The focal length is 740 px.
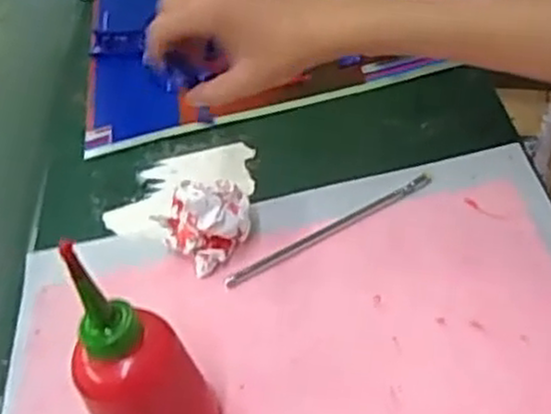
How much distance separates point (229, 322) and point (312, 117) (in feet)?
0.71

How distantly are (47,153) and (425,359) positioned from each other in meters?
0.40

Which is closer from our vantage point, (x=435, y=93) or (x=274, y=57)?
(x=274, y=57)

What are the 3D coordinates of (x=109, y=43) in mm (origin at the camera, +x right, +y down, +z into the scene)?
(-172, -174, 798)

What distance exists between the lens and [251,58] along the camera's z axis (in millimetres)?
502

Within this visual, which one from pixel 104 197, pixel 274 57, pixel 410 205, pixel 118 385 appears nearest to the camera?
pixel 118 385

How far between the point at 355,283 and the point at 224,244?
10.1 cm

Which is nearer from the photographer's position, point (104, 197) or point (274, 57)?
point (274, 57)

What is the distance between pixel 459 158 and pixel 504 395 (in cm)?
21.2

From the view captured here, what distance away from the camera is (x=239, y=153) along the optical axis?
2.176 feet

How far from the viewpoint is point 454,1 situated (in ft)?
1.56

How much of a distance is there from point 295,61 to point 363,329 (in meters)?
0.19

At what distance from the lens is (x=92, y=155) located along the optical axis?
694 mm

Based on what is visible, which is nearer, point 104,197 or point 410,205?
point 410,205

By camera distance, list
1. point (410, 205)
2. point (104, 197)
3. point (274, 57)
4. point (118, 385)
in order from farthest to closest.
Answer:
1. point (104, 197)
2. point (410, 205)
3. point (274, 57)
4. point (118, 385)

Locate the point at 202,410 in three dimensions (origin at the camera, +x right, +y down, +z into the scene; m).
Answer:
(-0.040, 0.119, 0.468)

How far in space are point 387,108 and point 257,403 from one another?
289 mm

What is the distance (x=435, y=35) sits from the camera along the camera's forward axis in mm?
476

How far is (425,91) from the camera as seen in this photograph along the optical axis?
0.67m

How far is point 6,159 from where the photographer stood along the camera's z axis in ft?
2.35

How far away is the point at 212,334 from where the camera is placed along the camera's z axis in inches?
20.94

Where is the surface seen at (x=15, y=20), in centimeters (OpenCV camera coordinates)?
(-30.4, -22.3, 91.0)

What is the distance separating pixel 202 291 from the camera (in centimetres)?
55.7
